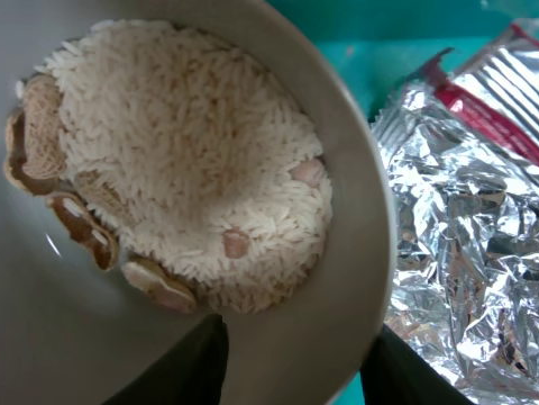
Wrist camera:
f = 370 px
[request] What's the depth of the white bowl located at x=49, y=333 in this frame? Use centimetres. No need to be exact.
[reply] 11 cm.
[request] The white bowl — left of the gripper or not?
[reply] Yep.
